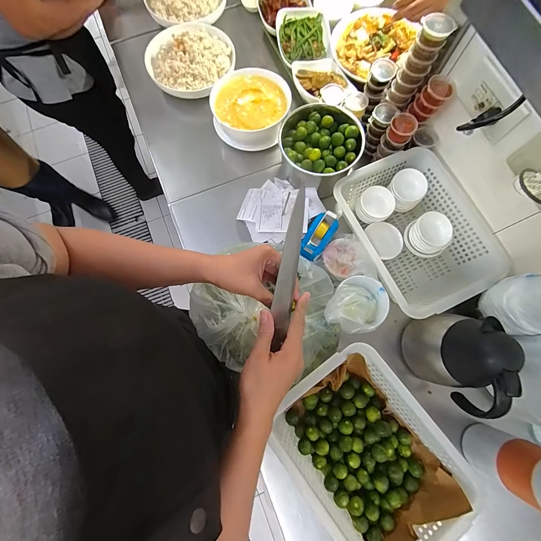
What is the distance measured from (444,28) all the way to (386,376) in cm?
59.1

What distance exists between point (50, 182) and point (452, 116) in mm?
1630

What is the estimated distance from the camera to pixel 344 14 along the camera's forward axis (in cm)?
72.6

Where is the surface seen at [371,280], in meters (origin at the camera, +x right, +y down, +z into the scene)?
(0.204, 0.020, 0.548)

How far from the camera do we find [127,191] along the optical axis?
156.8 cm

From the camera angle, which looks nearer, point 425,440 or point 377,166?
point 425,440

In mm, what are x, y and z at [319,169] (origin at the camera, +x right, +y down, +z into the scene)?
(102, -208, 559)

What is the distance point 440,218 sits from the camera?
1.795 ft

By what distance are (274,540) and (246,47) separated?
1.942 m

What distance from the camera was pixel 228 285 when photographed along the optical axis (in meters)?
0.379

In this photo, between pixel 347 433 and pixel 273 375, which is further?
pixel 347 433

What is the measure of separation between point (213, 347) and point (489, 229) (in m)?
0.595

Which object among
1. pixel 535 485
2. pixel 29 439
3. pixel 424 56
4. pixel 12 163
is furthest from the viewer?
pixel 12 163

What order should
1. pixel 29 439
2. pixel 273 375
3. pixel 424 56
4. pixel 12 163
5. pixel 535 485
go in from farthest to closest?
pixel 12 163, pixel 424 56, pixel 535 485, pixel 273 375, pixel 29 439

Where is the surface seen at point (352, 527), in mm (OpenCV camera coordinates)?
(139, 435, 459)

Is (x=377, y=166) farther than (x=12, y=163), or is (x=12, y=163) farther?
(x=12, y=163)

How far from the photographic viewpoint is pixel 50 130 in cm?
182.4

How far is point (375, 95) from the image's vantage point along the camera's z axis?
615 millimetres

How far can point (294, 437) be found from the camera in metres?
0.503

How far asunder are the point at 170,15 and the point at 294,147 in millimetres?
585

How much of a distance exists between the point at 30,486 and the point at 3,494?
0.036ft

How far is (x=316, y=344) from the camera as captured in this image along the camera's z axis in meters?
0.484

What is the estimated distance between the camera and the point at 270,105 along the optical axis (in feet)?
2.099
